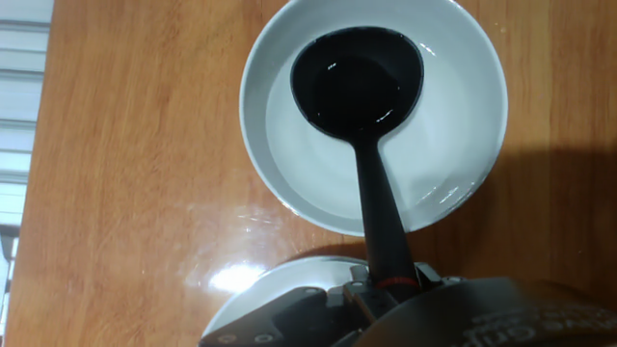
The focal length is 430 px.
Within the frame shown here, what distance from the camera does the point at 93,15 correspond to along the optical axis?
0.391 metres

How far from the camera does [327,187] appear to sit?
0.347 metres

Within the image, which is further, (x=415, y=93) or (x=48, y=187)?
(x=48, y=187)

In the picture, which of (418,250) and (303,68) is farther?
(418,250)

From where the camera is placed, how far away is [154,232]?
36.5cm

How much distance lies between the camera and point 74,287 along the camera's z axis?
0.359 m

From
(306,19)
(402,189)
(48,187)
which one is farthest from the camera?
(48,187)

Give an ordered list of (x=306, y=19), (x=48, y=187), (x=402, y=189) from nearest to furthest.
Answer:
(x=306, y=19) < (x=402, y=189) < (x=48, y=187)

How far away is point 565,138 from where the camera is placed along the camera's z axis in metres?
0.370

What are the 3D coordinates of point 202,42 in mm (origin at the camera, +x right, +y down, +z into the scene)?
(-99, -117, 386)

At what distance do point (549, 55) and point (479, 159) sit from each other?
15.1 cm

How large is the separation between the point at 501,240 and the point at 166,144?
0.293m

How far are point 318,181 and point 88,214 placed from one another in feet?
0.644

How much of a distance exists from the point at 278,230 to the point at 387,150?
0.112m

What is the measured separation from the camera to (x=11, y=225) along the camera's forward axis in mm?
367

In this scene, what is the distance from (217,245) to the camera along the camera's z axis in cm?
36.3

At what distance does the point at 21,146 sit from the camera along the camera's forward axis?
37.7cm

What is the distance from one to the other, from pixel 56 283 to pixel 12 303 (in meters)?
0.040

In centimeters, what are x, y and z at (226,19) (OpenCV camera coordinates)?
(-7.9, -13.8, 38.9)

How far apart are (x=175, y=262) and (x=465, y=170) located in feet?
0.788

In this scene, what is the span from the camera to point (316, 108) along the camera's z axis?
335 millimetres

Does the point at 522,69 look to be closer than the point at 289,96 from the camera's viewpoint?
No

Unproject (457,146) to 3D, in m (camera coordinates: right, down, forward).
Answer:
(0.110, -0.022, 0.337)
